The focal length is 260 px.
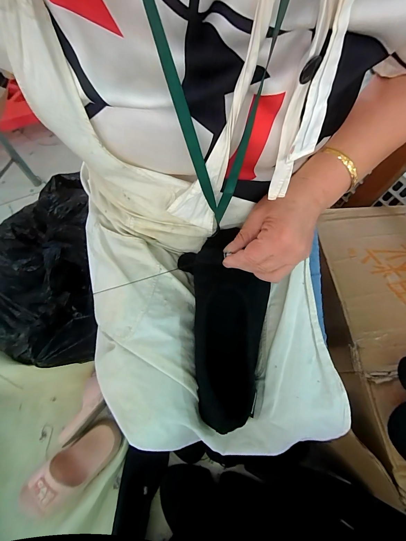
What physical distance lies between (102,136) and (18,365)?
704 millimetres

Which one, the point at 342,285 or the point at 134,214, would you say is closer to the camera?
the point at 134,214

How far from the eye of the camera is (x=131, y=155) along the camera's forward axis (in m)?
0.22

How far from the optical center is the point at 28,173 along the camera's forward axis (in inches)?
36.71

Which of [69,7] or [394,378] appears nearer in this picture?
[69,7]

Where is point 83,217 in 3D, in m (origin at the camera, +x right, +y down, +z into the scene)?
(-0.329, -0.146, 0.716)

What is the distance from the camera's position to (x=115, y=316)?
344 mm

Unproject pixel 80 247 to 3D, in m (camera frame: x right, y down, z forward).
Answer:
(-0.326, -0.062, 0.691)

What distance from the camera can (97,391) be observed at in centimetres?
62.8

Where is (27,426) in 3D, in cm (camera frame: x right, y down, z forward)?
(-46.4, 41.3, 69.0)

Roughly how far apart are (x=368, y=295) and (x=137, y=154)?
509 millimetres

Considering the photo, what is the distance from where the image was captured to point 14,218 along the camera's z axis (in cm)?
71.3

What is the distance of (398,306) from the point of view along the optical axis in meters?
0.51

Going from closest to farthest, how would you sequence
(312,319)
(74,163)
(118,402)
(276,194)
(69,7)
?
(69,7)
(276,194)
(118,402)
(312,319)
(74,163)

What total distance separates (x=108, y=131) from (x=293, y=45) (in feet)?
0.46

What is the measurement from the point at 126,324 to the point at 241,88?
0.928 feet

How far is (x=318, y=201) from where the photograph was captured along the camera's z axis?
28.0 centimetres

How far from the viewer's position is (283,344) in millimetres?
330

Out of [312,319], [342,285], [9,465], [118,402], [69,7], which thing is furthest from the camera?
[9,465]

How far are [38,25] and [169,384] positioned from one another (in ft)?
1.07

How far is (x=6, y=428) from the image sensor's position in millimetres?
697

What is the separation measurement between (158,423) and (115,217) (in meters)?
0.27

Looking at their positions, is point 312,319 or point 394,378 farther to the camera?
point 394,378
